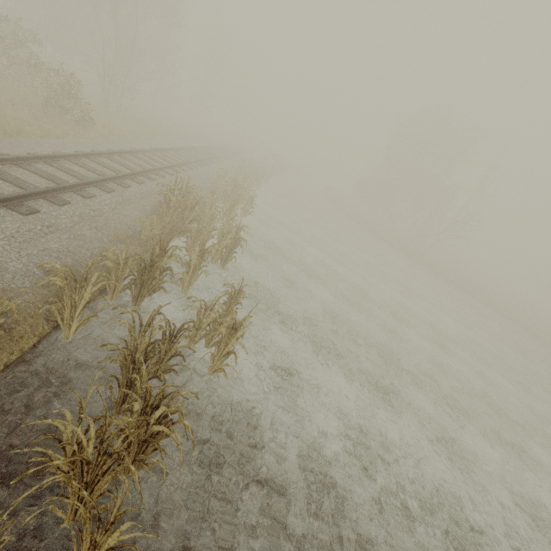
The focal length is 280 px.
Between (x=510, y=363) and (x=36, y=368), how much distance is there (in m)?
22.6

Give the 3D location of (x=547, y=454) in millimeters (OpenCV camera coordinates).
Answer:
(9767, 6424, 9906)

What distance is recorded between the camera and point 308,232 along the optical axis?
20.8 m

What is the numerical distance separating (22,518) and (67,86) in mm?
17137

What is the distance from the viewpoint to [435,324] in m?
16.7

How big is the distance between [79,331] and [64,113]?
48.4 ft

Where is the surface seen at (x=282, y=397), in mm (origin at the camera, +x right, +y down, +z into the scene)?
(168, 2795, 6320)

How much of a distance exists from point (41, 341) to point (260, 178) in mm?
20642

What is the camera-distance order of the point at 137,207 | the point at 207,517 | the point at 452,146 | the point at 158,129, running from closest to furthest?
the point at 207,517
the point at 137,207
the point at 158,129
the point at 452,146

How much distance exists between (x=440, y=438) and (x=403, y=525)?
351cm

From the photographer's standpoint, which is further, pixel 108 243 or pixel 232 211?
pixel 232 211

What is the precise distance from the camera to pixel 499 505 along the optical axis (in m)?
6.73

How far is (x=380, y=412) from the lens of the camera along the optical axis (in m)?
7.53

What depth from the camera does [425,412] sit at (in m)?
8.53

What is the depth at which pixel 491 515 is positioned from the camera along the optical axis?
20.9 feet

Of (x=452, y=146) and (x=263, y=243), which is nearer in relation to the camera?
(x=263, y=243)

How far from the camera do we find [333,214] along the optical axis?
32844mm

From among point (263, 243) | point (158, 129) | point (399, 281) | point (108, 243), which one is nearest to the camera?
point (108, 243)

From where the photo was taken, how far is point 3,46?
1320 cm

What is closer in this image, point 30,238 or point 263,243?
point 30,238

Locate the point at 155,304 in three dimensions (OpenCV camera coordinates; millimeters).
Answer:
(-2965, 712, 6801)

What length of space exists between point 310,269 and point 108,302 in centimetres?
992
